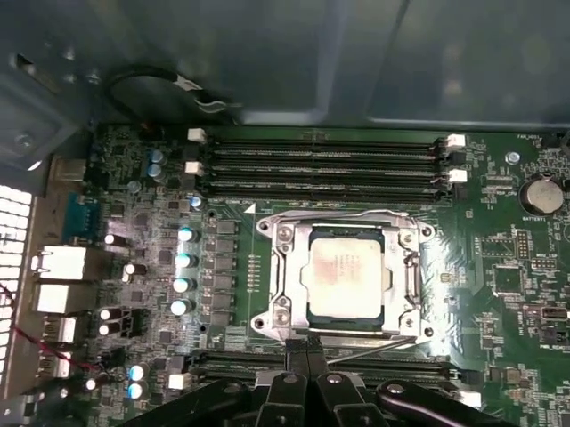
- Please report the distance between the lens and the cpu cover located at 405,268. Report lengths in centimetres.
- 20cm.
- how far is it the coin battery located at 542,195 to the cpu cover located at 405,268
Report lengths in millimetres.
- 90mm or so.
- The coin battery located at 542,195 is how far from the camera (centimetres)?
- It's roughly 20cm from the lens.
